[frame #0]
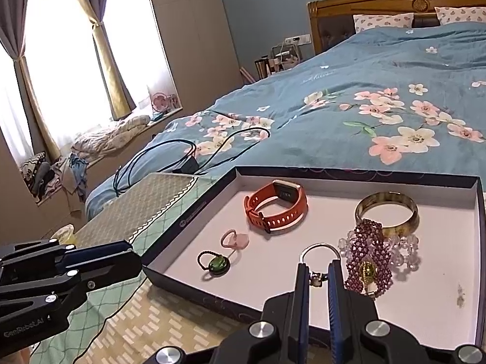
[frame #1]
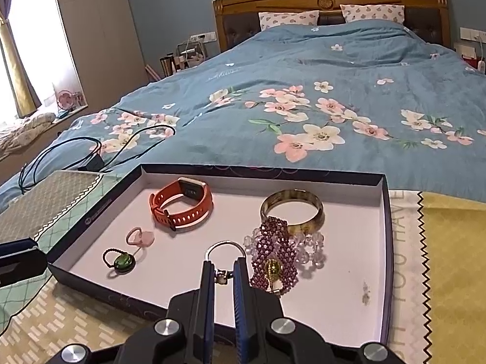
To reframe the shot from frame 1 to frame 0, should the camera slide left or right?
left
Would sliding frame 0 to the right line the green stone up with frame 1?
no
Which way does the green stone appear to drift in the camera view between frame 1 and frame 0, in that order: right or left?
right
